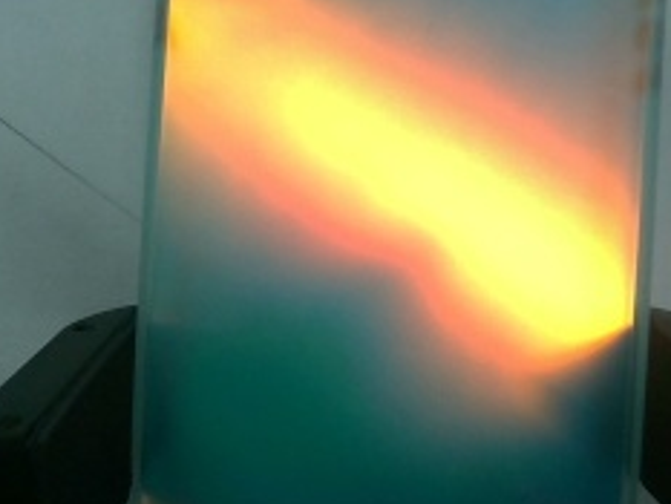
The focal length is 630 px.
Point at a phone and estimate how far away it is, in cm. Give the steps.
Location: (390, 300)
Edge pixels: (142, 302), (643, 323)
Size in pixels = √((643 - 142)² + (323 - 302)²) = 501 px
Actual size ≈ 6.7 cm
Distance = focal length × actual size / size in pixels = 630 × 6.7 / 501 = 8.4 cm
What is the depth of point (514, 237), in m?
0.084
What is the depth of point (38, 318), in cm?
10.3
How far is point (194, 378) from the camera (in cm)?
8.5
